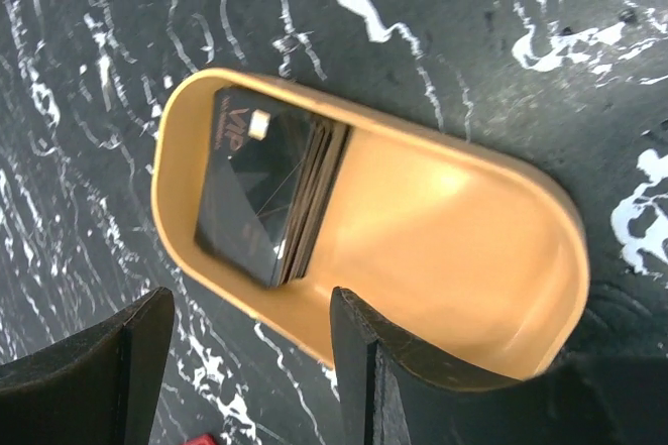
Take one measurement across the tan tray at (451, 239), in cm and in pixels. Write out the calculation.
Actual span: about 18.8 cm
Opposite edges: (154, 172), (580, 314)
Span in the image = sqrt((580 - 154)^2 + (314 - 172)^2) = 449 px
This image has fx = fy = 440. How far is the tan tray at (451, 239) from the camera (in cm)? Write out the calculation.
Depth = focal length * actual span / span in the image = 440 * 18.8 / 449 = 18.4 cm
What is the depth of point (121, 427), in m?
0.095
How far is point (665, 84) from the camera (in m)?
0.137
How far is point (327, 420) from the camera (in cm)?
25.4
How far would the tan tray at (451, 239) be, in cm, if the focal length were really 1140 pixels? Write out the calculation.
Depth = focal length * actual span / span in the image = 1140 * 18.8 / 449 = 47.7 cm
